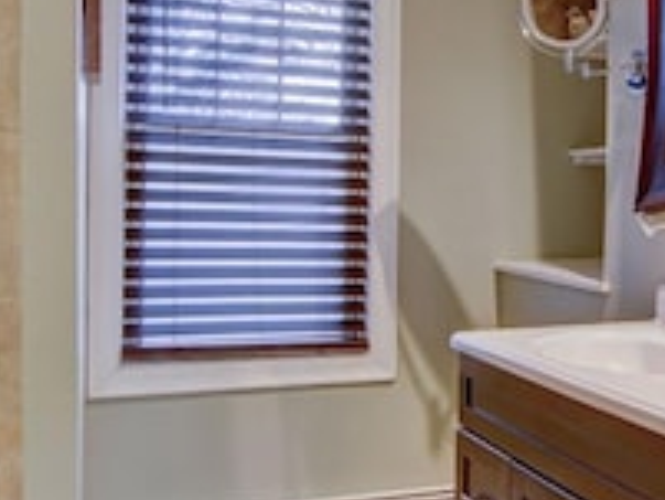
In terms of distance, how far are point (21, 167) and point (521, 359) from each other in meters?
1.02

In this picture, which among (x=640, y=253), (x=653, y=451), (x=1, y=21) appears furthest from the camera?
(x=640, y=253)

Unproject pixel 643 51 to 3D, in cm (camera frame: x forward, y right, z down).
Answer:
(234, 80, -51)

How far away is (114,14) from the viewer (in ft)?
10.0

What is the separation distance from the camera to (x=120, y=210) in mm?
3112

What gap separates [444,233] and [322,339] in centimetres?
55

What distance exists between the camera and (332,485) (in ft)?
10.8

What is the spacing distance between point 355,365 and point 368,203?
1.80 ft

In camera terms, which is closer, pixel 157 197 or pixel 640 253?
pixel 640 253

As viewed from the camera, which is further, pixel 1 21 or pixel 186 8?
pixel 186 8

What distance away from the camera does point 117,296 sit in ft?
10.3

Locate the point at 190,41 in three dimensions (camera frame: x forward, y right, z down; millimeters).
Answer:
(3140, -418, -659)

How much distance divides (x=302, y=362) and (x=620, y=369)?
1.63m

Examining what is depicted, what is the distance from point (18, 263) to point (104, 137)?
1143 millimetres

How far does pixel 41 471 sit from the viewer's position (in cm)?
207

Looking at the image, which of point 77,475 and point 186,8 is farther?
point 186,8

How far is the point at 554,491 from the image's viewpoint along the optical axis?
5.53 feet

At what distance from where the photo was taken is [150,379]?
315cm

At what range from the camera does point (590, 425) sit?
1553mm

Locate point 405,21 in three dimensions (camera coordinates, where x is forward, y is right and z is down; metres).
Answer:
(3.24, 0.26, -0.78)

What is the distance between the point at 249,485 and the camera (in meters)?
3.23

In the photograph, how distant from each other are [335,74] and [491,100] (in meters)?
0.55

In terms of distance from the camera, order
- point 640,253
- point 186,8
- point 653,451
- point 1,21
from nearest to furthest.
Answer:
point 653,451, point 1,21, point 640,253, point 186,8
